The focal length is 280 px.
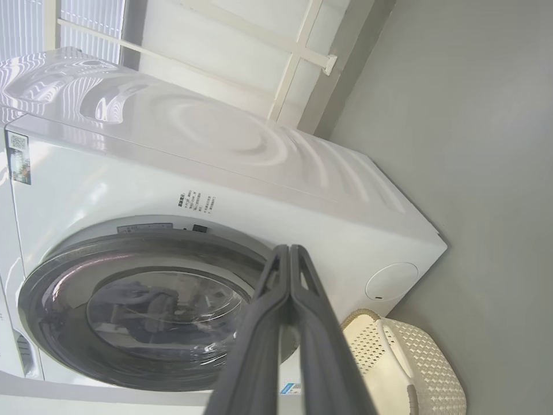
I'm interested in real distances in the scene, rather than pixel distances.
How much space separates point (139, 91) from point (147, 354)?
1.801 ft

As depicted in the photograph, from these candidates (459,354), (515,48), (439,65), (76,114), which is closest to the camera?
(76,114)

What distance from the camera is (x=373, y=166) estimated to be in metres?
0.837

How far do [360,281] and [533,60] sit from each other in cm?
50.0

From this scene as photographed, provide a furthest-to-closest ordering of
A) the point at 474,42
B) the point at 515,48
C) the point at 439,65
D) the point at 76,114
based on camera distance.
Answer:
the point at 439,65 > the point at 474,42 > the point at 515,48 > the point at 76,114

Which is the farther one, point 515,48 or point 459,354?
point 515,48

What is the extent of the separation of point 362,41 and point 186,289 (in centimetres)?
104.5

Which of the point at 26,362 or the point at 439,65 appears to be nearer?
the point at 26,362

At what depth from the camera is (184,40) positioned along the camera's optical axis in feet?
3.873

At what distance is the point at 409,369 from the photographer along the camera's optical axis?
1.348 feet

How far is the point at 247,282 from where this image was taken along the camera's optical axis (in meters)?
0.435

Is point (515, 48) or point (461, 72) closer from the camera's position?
point (515, 48)

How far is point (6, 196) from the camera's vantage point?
0.362 m

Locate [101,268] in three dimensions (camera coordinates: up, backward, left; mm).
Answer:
(-90, -410, 259)

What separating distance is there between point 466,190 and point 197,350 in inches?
25.57

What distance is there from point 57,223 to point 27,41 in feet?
4.003

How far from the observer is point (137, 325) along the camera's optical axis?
534 mm

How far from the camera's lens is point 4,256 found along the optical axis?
40.9 centimetres

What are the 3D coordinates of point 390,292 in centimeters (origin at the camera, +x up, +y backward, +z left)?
(-17.6, -57.3, -23.5)

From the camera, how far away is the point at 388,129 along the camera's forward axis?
0.855 meters

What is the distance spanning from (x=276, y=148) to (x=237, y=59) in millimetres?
804

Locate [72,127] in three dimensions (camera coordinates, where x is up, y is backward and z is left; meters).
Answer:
(0.103, -0.373, 0.266)

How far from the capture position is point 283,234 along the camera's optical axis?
45.1cm
